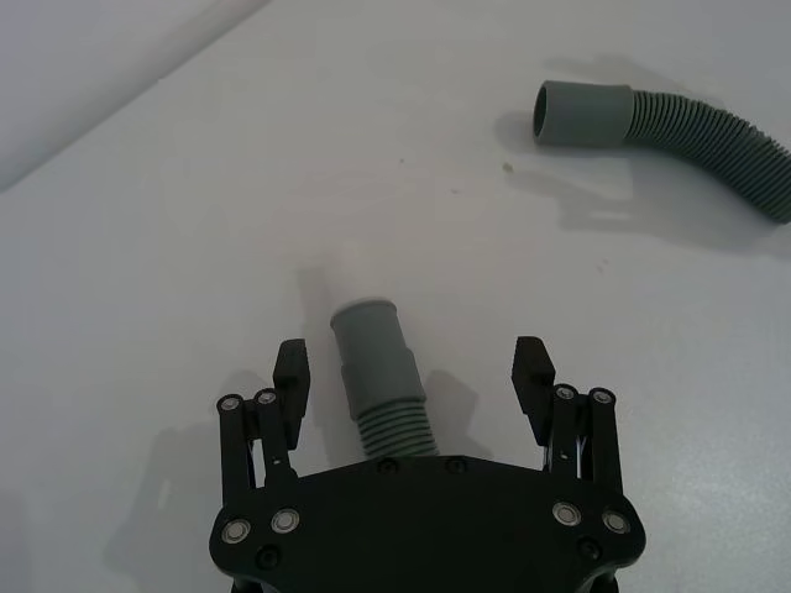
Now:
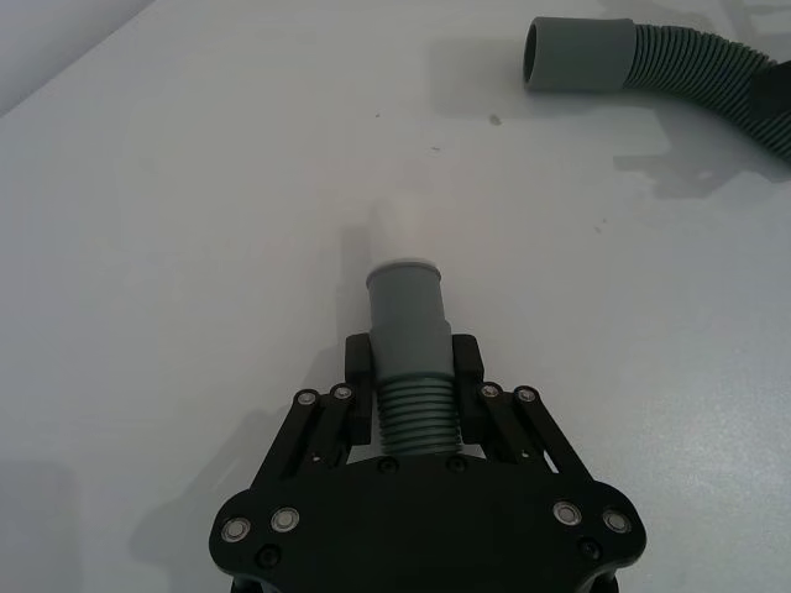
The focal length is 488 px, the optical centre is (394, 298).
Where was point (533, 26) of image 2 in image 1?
[543, 88]
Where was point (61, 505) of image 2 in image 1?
[122, 500]
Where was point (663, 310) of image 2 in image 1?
[658, 343]
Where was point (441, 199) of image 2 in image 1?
[461, 238]
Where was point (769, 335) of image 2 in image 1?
[755, 368]
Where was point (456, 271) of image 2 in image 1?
[474, 302]
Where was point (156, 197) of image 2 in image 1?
[210, 228]
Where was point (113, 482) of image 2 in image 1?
[168, 481]
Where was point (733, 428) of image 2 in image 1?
[723, 451]
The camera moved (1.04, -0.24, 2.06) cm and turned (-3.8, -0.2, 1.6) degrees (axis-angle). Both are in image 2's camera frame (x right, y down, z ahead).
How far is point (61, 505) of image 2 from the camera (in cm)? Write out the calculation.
Match in image 1: (122, 500)
Lens distortion: small
Without the rotation = (122, 500) rotated by (3.8, 0.2, -1.6) degrees = (136, 470)
Shift in x = 136 - 61 = 75 px
Pixels from centre = 136 - 394 = -258 px
Depth = (focal length * move right - pixels from centre * move ahead) / shift = (488 * 1.04 - (-258) * 2.06) / 75 = (507.52 - (-531.48)) / 75 = 1039 / 75 = 13.9 cm
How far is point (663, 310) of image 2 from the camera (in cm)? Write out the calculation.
Match in image 1: (658, 343)
Lens distortion: small
Without the rotation = (658, 343) rotated by (3.8, 0.2, -1.6) degrees = (660, 303)
Shift in y = 303 - 310 = -7 px, too small to triangulate
Depth: about 18.6 cm
